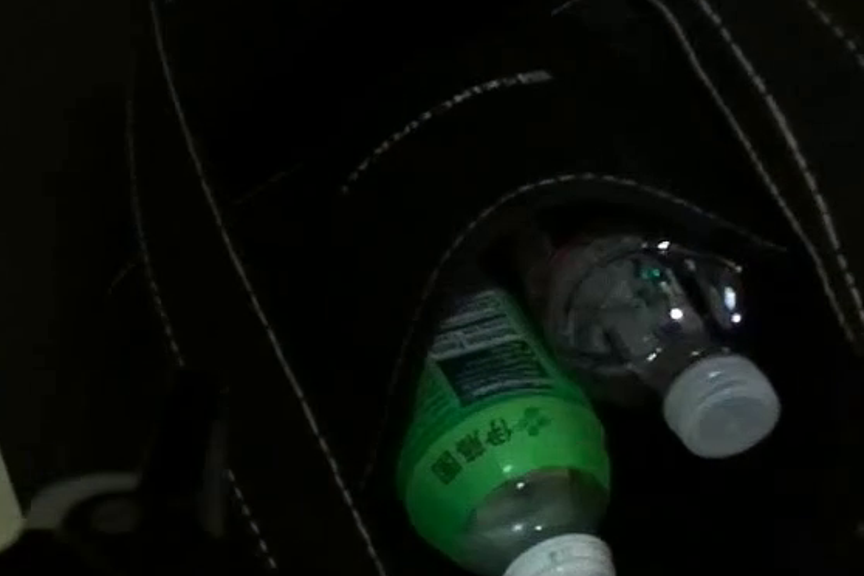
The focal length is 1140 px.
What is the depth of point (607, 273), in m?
0.324
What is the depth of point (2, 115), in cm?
50.6
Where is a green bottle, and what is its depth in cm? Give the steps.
Location: (507, 474)
Edge pixels: (399, 488), (608, 462)
Size in pixels = √((608 - 399)² + (488 - 462)²) = 211 px
Physical size ≈ 5.9 cm
Distance from the camera = focal length · physical size / size in pixels = 1140 · 5.9 / 211 = 31.9 cm
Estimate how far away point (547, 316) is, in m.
0.334
